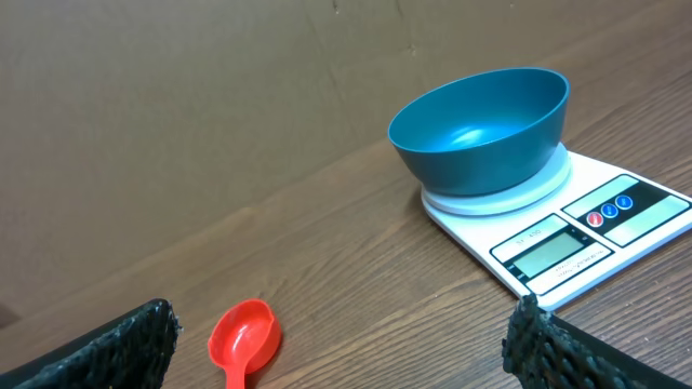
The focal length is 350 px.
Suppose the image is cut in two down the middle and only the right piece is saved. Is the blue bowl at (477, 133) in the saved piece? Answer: Yes
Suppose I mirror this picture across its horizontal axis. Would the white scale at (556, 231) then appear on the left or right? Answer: Right
